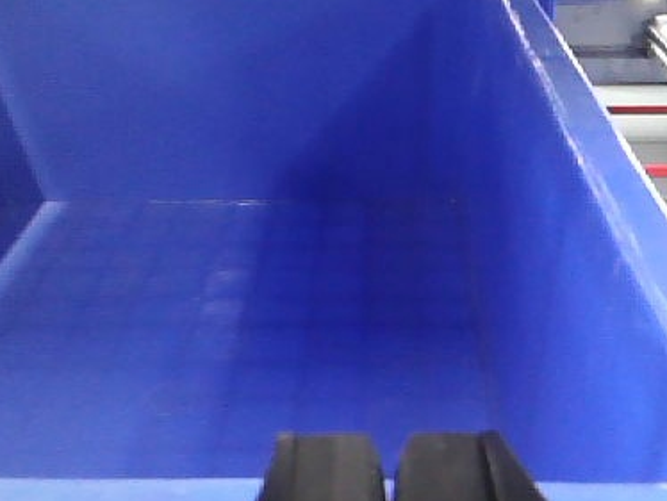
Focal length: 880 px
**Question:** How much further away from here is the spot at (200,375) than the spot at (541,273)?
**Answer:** approx. 122 mm

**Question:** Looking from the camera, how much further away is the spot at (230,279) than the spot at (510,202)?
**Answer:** approx. 137 mm

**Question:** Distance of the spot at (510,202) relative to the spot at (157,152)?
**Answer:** approx. 293 mm

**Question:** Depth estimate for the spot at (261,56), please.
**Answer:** approx. 561 mm

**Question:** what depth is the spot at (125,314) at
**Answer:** approx. 494 mm

